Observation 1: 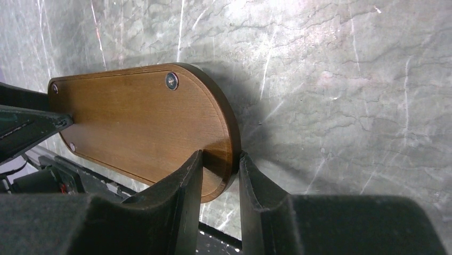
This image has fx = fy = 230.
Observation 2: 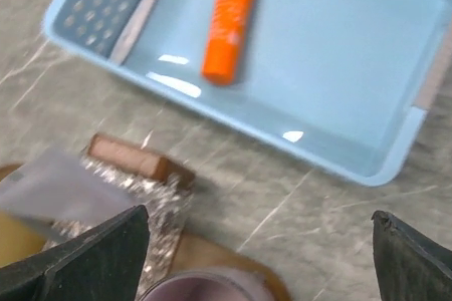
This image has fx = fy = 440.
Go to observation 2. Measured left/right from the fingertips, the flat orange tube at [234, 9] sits 3.1 centimetres left.
